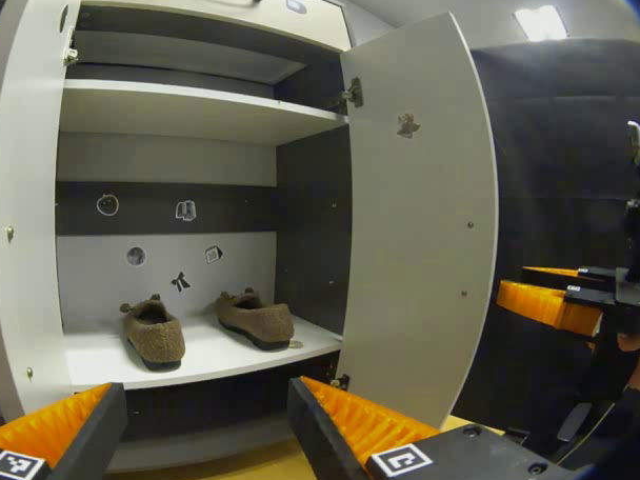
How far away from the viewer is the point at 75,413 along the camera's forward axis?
89mm

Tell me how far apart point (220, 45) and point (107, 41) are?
0.21 meters

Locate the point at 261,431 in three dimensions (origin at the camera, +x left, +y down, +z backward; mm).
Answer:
(74, 400, -527)

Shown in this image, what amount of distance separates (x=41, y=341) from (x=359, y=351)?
0.48 metres

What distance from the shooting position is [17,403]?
9.8 cm

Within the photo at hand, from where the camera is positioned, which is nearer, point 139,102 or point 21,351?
point 21,351

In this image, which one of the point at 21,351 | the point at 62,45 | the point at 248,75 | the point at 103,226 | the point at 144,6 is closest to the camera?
the point at 21,351

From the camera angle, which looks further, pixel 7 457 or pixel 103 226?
pixel 103 226

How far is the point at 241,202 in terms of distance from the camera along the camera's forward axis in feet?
2.43

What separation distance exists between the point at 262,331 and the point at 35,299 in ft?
1.28

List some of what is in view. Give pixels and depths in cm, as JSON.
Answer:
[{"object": "shoe cabinet", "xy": [203, 113], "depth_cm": 49.4}]

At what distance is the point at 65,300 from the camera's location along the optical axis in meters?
0.50

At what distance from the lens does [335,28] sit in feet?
1.82

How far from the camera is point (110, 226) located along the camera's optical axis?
556 mm

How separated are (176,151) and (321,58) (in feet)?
1.25

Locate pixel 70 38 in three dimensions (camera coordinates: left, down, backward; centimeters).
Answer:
(28.4, -29.9, -26.2)

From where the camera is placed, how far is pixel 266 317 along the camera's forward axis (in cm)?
53.2

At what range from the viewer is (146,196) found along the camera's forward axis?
0.60 metres
